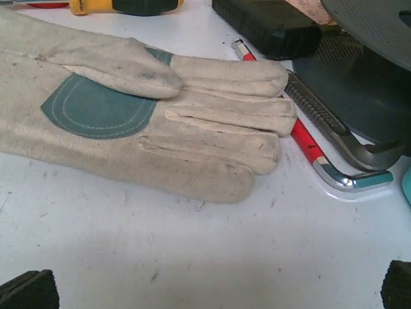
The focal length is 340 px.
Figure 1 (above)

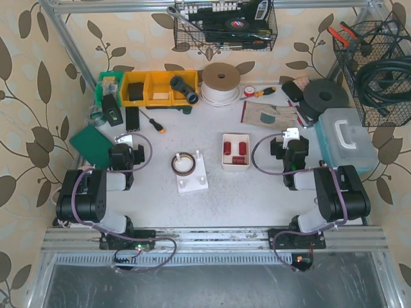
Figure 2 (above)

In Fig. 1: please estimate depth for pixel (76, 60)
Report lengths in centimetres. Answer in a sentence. The picture puts pixel (76, 60) at a depth of 24.4 cm.
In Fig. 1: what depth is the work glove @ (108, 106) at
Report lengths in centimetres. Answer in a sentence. The camera is separated from the work glove @ (108, 106) by 22.8 cm.
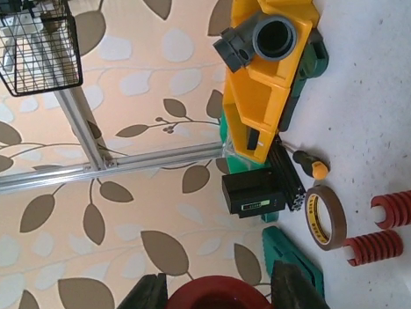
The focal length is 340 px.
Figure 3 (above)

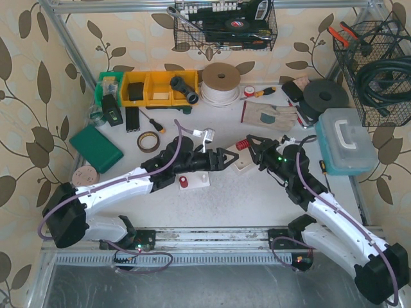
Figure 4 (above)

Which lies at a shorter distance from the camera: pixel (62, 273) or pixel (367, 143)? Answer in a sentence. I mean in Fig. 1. Of pixel (62, 273) and pixel (367, 143), nearest the camera position is pixel (62, 273).
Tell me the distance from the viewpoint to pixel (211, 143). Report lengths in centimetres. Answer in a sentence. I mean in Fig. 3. Pixel (211, 143) has a depth from the camera of 96.2 cm.
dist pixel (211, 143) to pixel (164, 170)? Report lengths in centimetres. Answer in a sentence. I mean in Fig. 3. The distance of pixel (211, 143) from pixel (164, 170) is about 14.9 cm.
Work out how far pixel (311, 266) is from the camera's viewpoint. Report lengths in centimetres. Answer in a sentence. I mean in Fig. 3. The range from the camera to pixel (311, 266) is 60.1 cm.
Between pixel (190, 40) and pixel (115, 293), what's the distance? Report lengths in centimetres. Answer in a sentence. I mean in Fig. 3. Pixel (115, 293) lies at a distance from pixel (190, 40) of about 58.5 cm.
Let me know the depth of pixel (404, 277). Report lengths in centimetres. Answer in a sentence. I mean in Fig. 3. Along the camera's viewing axis, pixel (404, 277) is 34.7 cm out.
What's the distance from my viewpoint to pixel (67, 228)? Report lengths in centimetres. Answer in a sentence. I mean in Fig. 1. The distance between the lens and pixel (67, 228) is 17.5 cm.
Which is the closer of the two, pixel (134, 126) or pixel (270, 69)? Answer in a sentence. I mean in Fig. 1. The nearer to the camera, of pixel (134, 126) and pixel (270, 69), is pixel (134, 126).
